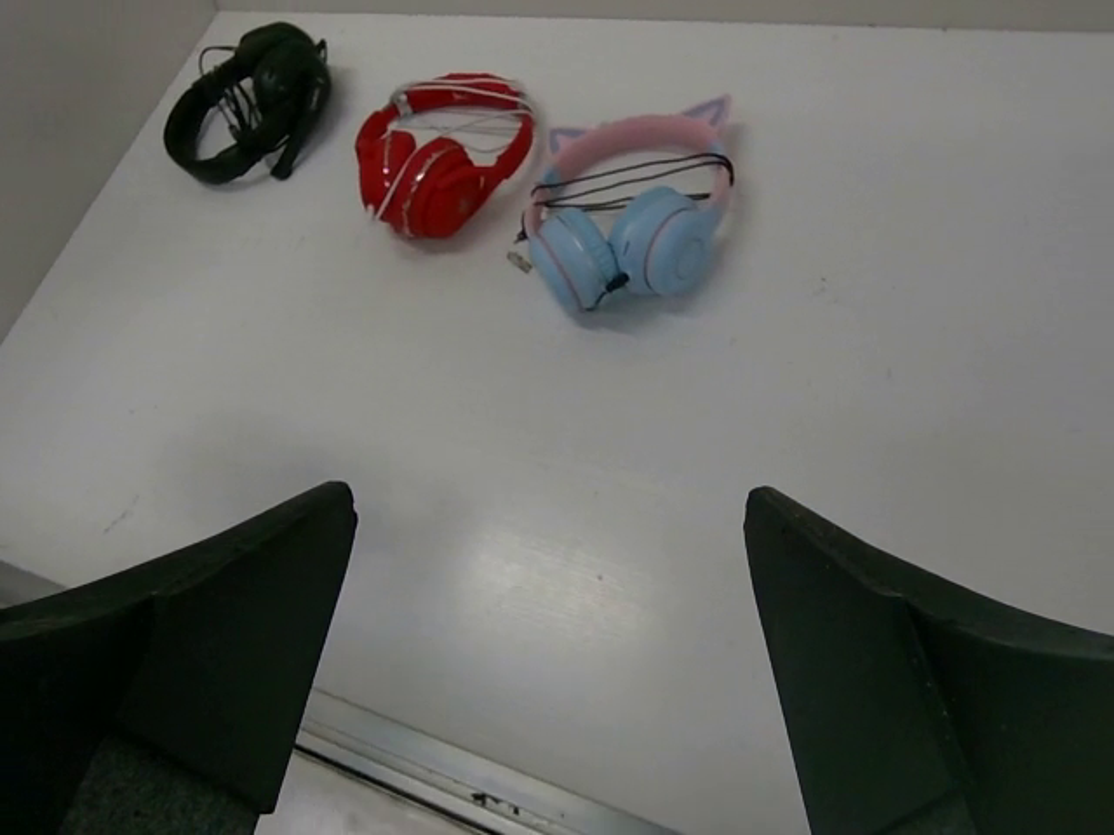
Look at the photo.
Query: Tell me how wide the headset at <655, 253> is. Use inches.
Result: 6.7 in
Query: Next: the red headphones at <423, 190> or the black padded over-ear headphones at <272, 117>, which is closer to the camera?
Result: the red headphones
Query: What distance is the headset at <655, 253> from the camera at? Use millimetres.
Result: 509 mm
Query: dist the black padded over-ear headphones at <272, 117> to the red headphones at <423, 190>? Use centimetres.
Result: 24.1 cm
